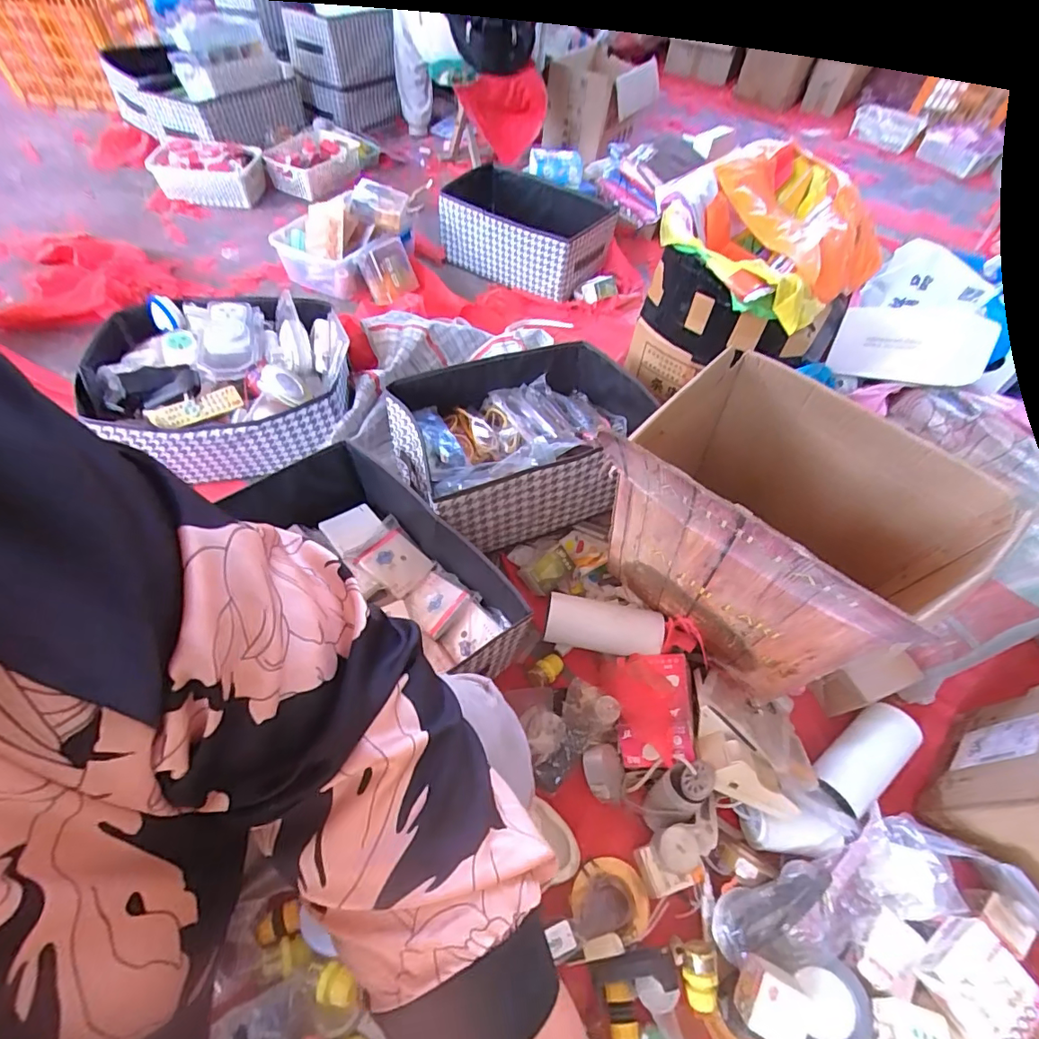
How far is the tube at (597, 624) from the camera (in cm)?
78.3
